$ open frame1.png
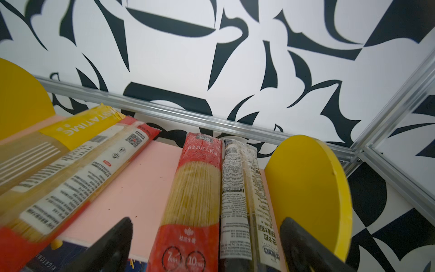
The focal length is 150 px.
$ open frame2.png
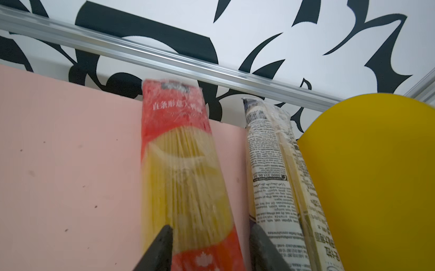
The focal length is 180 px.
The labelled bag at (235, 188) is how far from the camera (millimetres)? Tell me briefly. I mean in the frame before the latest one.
Roughly 244 millimetres from the viewpoint.
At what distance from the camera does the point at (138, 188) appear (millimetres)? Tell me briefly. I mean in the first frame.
247 millimetres or so.
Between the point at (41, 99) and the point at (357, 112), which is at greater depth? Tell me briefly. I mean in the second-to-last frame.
The point at (357, 112) is farther.
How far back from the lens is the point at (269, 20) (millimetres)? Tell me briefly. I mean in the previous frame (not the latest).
Roughly 340 millimetres from the viewpoint.
